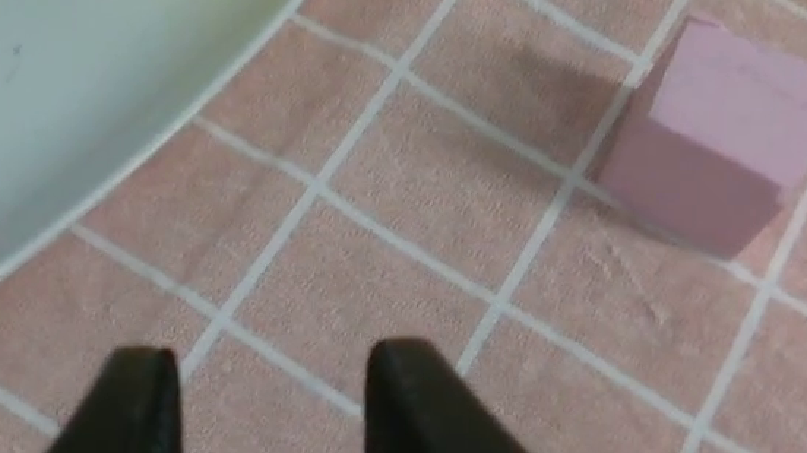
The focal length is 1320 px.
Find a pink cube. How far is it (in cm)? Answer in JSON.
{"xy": [731, 103], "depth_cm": 28.4}
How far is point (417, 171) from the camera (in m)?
0.308
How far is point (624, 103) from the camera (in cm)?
32.2
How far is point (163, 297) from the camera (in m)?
0.286
